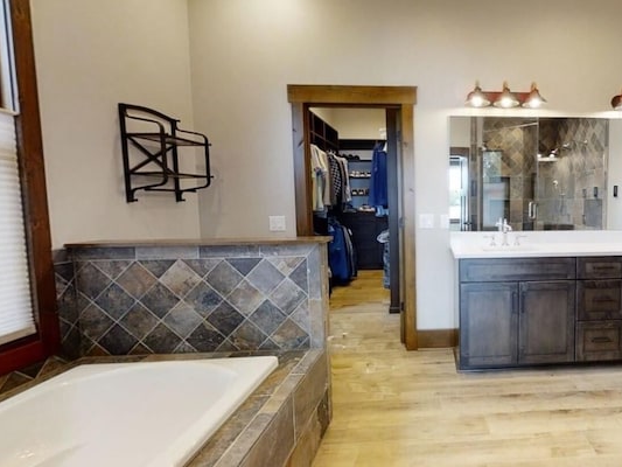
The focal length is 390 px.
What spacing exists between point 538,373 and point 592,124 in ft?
6.85

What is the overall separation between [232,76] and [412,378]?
2670mm

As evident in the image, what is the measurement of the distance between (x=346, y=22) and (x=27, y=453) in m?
3.25

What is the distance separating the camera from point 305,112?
10.3ft

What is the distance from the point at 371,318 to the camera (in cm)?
417

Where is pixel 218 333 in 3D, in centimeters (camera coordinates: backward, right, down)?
(-212, -49, 54)

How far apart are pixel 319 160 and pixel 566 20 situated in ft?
8.94

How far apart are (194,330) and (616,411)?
8.21ft

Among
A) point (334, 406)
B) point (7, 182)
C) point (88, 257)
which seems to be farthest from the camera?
point (334, 406)

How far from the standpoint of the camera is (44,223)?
1888mm

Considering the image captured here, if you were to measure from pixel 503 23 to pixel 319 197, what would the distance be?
2486 millimetres

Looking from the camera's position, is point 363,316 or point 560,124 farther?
point 363,316

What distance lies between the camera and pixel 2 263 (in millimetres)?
1739

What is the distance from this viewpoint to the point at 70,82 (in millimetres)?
2011

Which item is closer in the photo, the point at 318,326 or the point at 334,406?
the point at 318,326

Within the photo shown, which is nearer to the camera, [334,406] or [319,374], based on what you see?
[319,374]

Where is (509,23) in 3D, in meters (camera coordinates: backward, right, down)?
(-3.05, 1.60, -1.69)

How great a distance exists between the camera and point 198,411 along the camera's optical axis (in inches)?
69.0

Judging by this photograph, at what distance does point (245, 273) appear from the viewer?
207 cm

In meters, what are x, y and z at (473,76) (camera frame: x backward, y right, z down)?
(-3.09, 1.32, -1.28)

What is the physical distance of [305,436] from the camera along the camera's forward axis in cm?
185

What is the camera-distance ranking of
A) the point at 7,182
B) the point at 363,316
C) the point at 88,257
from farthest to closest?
the point at 363,316 > the point at 88,257 > the point at 7,182

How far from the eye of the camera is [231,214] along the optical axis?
3.20 meters
